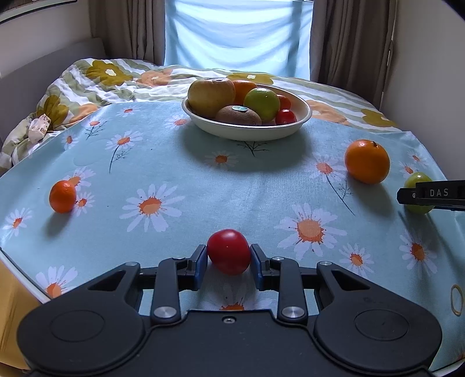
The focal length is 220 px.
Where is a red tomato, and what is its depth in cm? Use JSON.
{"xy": [229, 252], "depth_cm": 13.8}
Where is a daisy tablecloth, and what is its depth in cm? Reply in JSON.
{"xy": [203, 188], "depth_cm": 22.3}
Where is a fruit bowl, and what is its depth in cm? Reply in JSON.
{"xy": [247, 129], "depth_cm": 24.5}
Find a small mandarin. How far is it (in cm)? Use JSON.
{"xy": [62, 196], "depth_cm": 18.2}
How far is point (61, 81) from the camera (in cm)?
80.2
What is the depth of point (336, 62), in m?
1.113
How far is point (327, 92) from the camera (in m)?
1.000
